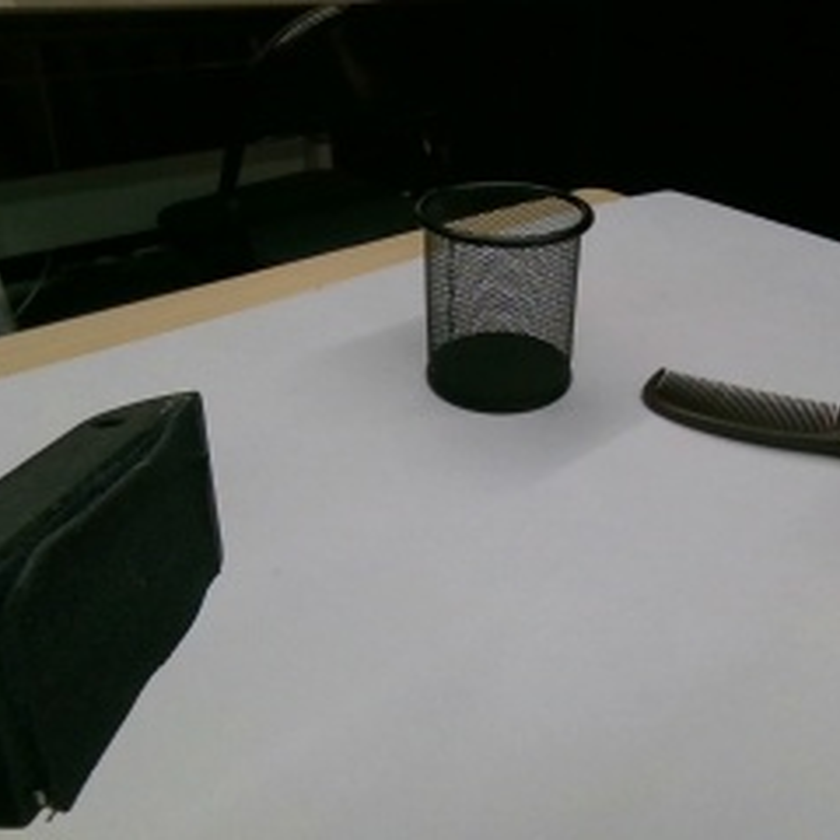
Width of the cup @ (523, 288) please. 7.5 cm
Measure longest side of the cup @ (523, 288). 12.6 cm
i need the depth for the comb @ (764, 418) 40.3 cm
